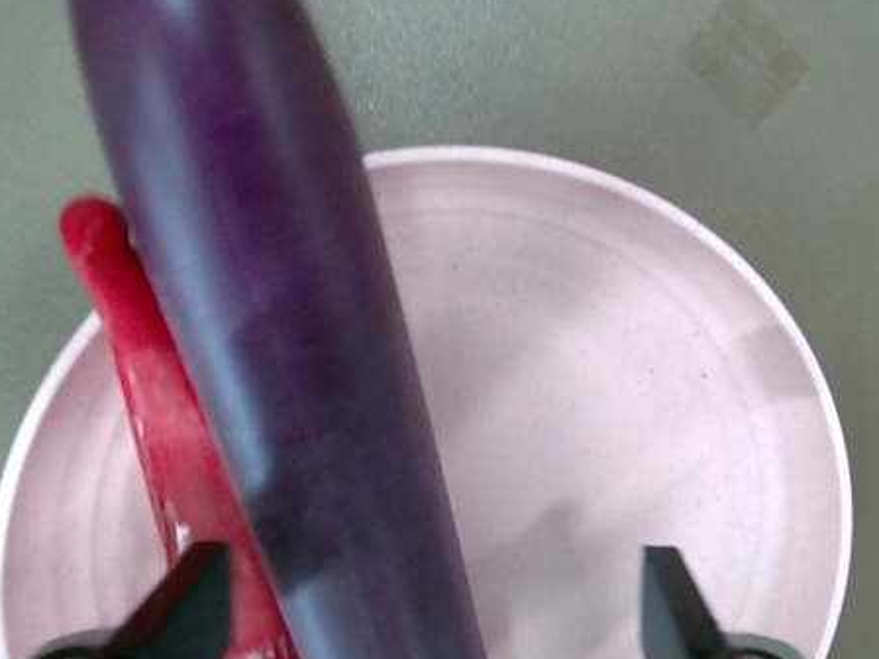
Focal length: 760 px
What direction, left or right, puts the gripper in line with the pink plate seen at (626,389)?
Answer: Pretty sure it's right.
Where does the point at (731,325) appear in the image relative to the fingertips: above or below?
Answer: The point at (731,325) appears above the fingertips in the image.
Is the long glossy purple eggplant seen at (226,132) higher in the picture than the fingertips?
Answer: Yes.
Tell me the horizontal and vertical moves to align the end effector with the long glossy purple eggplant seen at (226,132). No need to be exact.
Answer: Correction is 3 cm to the left and 9 cm up.
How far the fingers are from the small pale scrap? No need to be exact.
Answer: Estimated at 14 cm.
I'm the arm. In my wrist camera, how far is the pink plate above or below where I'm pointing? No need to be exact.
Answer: Jog 3 cm up.
